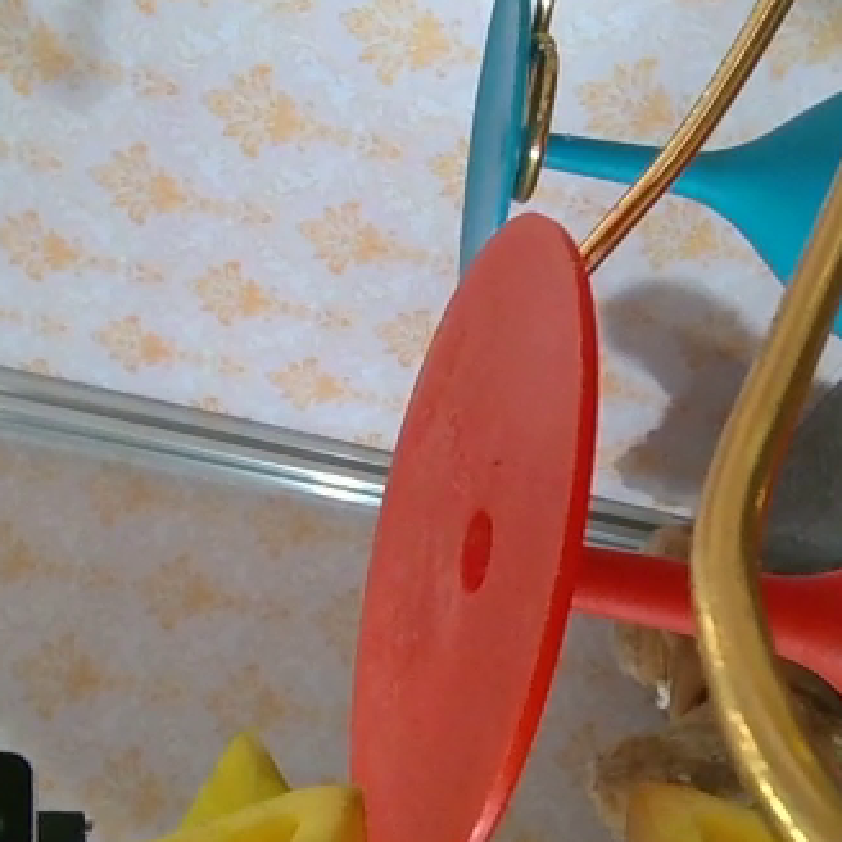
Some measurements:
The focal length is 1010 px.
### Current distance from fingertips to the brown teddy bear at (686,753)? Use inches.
Estimated at 16.4 in.

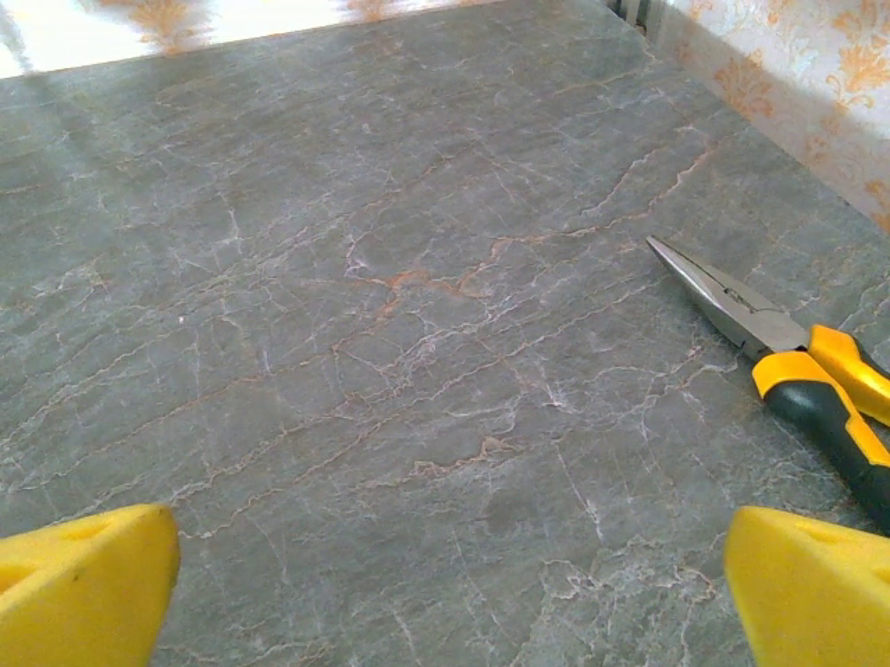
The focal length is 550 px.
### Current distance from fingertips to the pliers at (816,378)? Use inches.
Estimated at 5.4 in.

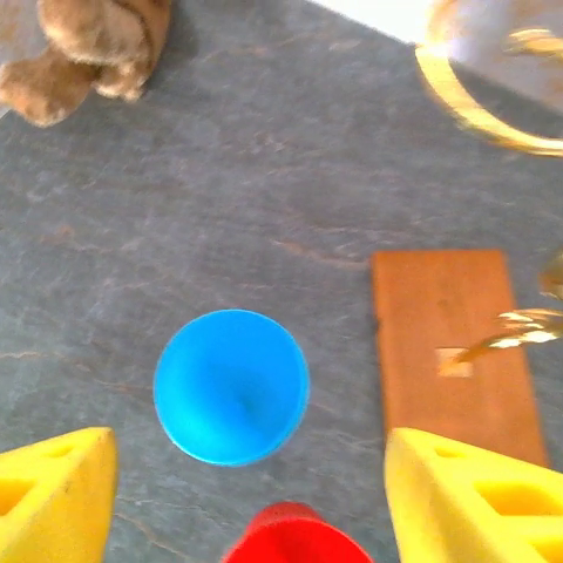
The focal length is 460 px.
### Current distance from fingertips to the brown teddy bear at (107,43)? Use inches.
Estimated at 16.7 in.

